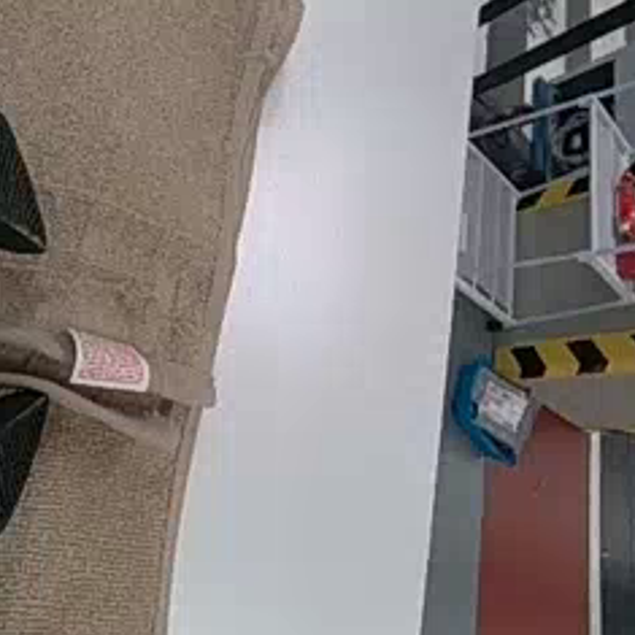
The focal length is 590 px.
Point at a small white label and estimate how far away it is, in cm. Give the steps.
Location: (109, 368)
Opposite edges: (103, 388), (111, 340)
Size in the image = √((111 − 103)² + (388 − 340)²) = 49 px
Real size ≈ 1.8 cm
Distance from the camera = focal length × real size ÷ size in the image = 590 × 1.8 ÷ 49 = 21.7 cm
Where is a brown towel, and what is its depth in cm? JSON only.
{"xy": [125, 79], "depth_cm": 24.5}
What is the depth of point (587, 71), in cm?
217.5
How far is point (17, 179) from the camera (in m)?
0.17
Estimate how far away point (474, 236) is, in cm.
192.0
